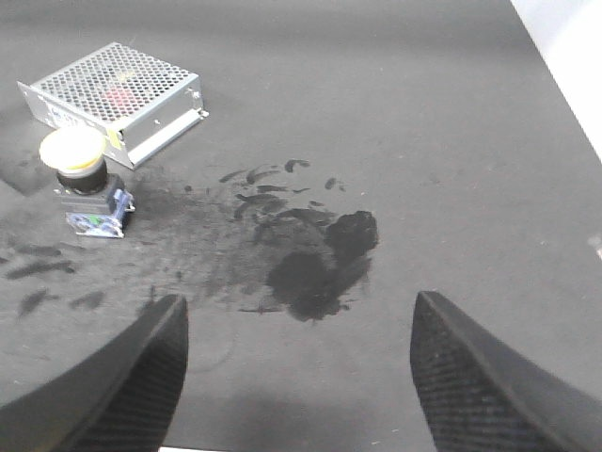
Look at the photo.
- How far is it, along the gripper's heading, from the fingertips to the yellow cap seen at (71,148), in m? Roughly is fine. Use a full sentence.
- The remaining forward travel before the fingers are even with the yellow cap seen at (71,148) is 0.19 metres.
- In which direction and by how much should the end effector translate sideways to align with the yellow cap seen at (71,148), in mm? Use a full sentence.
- The off-center distance of the yellow cap seen at (71,148) from the gripper centerline is 142 millimetres left.
